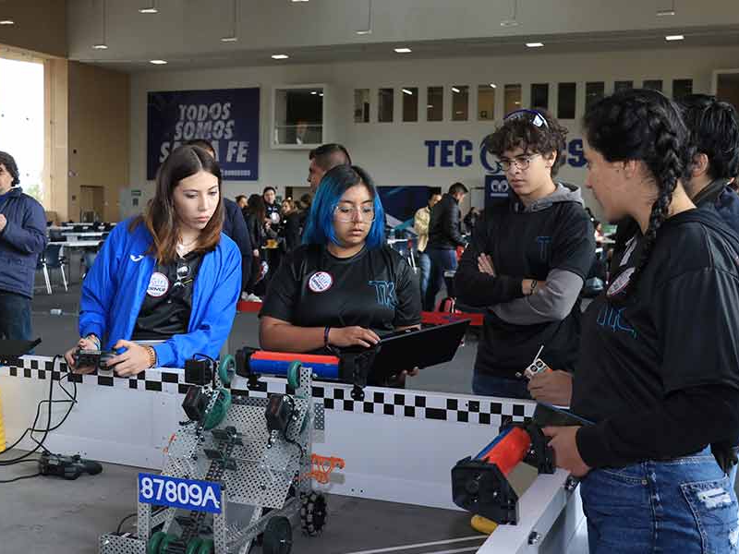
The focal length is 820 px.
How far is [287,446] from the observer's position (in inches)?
89.8

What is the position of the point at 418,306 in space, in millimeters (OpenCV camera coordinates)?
(170, 100, 2812)

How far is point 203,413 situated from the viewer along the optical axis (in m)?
2.23

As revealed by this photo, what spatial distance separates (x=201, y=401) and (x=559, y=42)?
58.1ft

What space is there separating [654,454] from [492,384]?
4.68 ft

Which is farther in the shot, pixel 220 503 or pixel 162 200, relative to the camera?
pixel 162 200

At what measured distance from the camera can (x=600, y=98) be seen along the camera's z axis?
1326mm

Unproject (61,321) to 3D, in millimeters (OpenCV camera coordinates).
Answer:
(-3315, 482, 8751)

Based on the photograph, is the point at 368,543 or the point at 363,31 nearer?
the point at 368,543

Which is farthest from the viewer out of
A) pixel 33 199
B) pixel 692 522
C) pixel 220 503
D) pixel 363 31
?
pixel 363 31

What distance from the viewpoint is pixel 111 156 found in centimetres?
2505

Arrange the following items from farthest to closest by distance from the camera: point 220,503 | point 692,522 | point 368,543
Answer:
1. point 368,543
2. point 220,503
3. point 692,522

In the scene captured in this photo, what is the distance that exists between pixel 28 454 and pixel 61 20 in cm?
2150

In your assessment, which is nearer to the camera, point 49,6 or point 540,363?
point 540,363

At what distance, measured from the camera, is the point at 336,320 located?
2.67m

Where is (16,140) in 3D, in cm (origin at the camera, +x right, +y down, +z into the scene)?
(-973, -375, 2240)

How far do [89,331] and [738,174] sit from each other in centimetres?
210

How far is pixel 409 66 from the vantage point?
2171 centimetres

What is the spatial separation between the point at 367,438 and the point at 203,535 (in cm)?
79

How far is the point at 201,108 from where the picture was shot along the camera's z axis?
2431 centimetres

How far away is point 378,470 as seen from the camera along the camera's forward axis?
112 inches

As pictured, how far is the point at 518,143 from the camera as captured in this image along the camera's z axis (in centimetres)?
245

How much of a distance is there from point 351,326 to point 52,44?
22.0m
